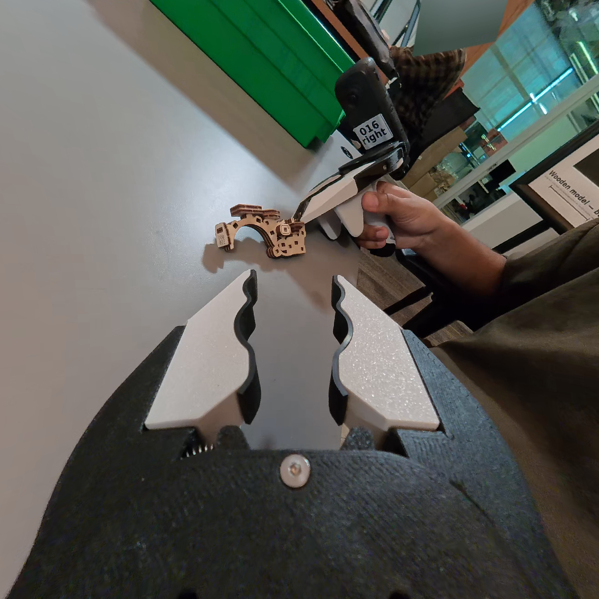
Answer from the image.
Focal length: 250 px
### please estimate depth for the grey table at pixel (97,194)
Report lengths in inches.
6.1 inches

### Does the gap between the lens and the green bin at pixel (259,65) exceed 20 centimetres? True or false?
true

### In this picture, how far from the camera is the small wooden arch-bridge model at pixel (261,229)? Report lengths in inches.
8.1 inches

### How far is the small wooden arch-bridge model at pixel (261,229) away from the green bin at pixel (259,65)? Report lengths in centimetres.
28.4 centimetres

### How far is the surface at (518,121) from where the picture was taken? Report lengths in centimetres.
410.4 centimetres

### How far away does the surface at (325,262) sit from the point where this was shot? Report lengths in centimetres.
27.2 centimetres

